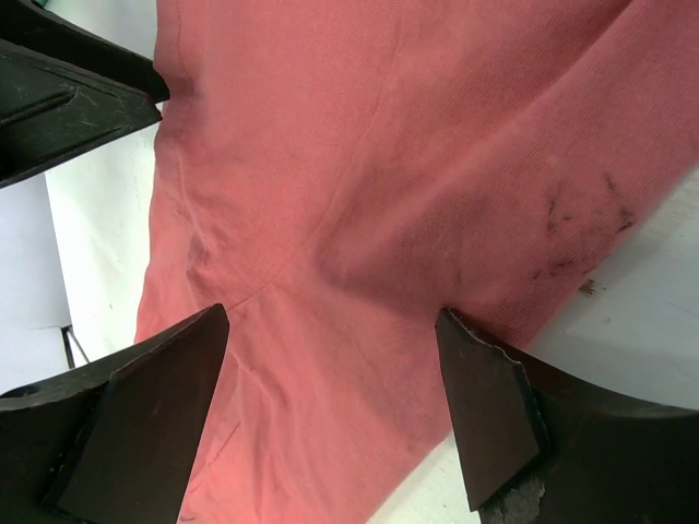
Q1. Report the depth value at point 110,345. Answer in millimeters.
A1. The depth is 562 mm.

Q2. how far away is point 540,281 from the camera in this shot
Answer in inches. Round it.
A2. Roughly 5 in from the viewpoint.

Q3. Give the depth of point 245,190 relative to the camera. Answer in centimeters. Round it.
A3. Approximately 21 cm.

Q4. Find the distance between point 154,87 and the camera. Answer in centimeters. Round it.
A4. About 25 cm from the camera.

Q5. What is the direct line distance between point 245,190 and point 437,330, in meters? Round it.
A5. I'd say 0.12 m.

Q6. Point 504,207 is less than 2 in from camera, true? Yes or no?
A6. no

